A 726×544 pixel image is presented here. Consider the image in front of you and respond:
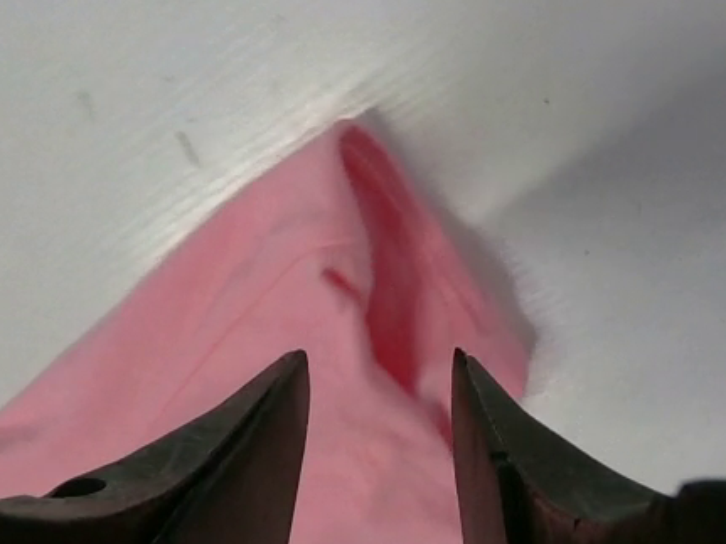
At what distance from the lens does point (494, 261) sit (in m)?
0.196

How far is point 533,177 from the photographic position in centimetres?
18.4

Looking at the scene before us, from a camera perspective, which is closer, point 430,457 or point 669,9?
point 669,9

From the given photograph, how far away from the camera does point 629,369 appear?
194mm

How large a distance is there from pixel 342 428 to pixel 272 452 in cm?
10.8

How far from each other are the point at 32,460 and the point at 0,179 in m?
0.115

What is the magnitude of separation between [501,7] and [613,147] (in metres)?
0.048

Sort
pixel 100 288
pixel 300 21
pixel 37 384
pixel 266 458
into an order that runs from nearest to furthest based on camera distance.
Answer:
pixel 266 458
pixel 300 21
pixel 100 288
pixel 37 384

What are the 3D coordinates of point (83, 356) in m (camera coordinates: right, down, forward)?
(-0.104, 0.031, 0.251)

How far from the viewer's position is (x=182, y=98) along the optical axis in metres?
0.208

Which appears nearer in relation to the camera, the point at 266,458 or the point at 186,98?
the point at 266,458

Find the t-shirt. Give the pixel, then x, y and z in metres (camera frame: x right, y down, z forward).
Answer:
(287, 324), at (-0.024, 0.017, 0.213)

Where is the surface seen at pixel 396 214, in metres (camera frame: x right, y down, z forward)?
(0.010, -0.017, 0.198)

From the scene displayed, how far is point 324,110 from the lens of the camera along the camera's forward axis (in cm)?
19.6

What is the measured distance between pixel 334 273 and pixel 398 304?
0.072ft

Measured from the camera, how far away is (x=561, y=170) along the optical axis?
7.15 inches

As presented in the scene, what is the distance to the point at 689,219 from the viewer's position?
176 mm

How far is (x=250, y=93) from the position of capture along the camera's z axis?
0.201 m
